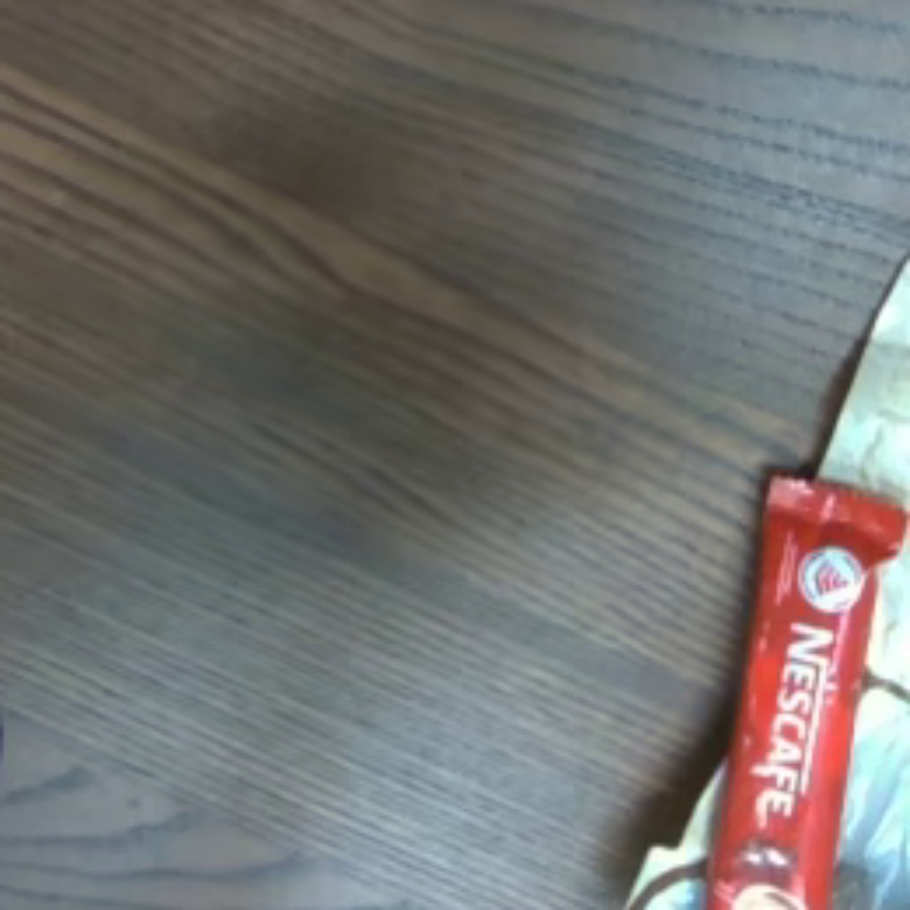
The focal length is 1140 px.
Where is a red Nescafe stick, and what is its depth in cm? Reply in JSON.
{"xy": [834, 530], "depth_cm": 27.5}
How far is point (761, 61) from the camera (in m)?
0.274
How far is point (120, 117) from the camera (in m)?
0.271
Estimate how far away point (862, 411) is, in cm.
28.4
